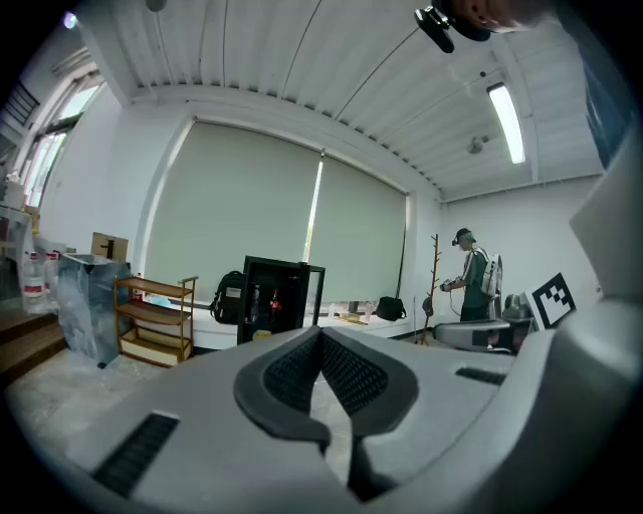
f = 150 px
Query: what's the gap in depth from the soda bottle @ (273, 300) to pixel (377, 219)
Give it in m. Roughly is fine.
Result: 1.1
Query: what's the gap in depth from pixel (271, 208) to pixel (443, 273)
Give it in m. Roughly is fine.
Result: 0.9
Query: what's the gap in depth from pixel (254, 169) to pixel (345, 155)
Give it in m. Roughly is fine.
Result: 0.4
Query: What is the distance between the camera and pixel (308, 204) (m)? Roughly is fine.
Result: 1.8
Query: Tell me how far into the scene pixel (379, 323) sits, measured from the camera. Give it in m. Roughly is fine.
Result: 1.9
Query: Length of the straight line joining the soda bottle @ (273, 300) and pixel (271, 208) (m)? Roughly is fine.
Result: 1.0
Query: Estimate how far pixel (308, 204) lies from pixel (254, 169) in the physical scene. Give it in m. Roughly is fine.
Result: 0.8
